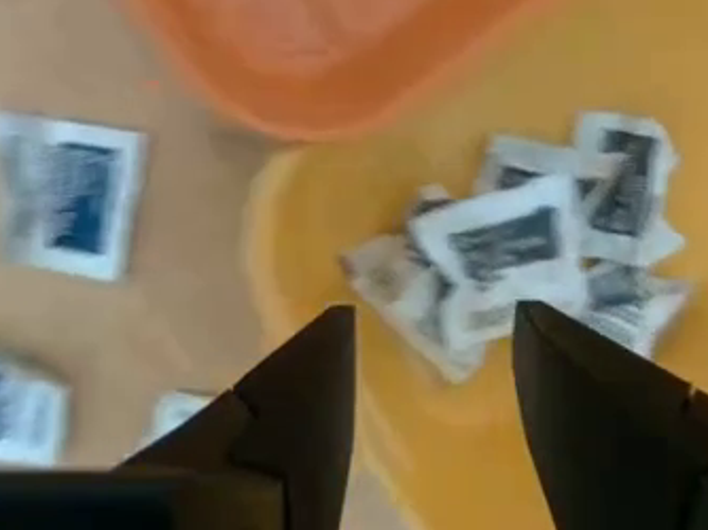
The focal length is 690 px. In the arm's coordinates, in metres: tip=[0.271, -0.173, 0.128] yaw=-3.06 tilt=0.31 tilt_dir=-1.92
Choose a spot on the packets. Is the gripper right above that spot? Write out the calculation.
Packets: pixel (518, 242)
Spot straight below the gripper: (348, 238)
Offset right in the image ~ 0.051 m
Offset up in the image ~ 0.001 m
Image right, in the arm's axes = (cos(yaw), sin(yaw)) = (cos(-3.06), sin(-3.06)) = (-0.997, -0.082)
Image up, in the arm's axes = (-sin(yaw), cos(yaw)) = (0.082, -0.997)
Move = offset right * image right + offset up * image up = 0.051 * (-0.997, -0.082) + 0.001 * (0.082, -0.997) = (-0.051, -0.005) m
Target = tip + move = (0.271, -0.173) + (-0.051, -0.005) = (0.220, -0.178) m
Length of the move = sqrt((-0.051)**2 + (-0.005)**2) = 0.051 m
Lined up (within 0.02 m)? 0.051 >= 0.02, so no
